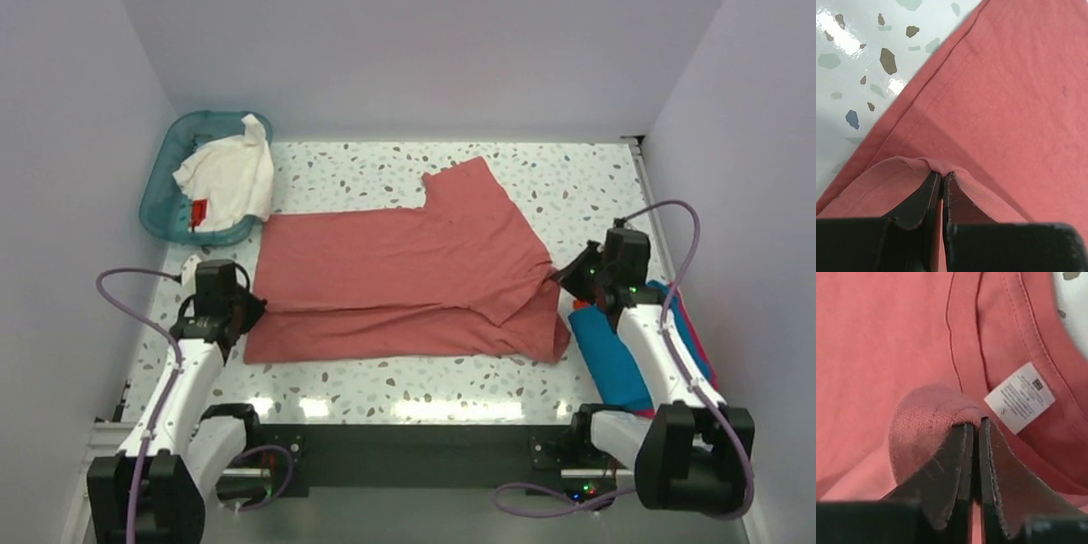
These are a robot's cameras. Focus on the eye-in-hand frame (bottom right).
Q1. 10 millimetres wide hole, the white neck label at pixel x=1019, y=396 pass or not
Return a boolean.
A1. False

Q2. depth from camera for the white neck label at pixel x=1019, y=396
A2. Around 235 millimetres.

